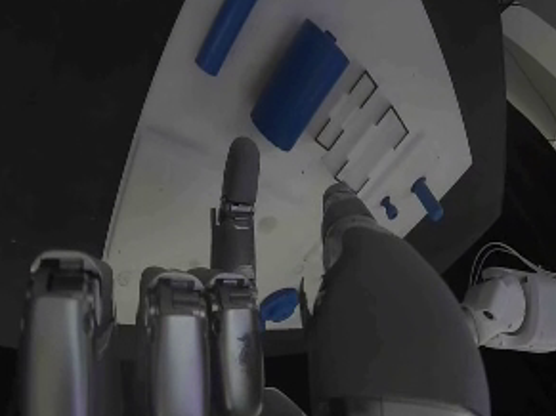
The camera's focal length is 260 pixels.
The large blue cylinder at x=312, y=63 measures 29 mm across.
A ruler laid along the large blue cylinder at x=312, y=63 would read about 60 mm.
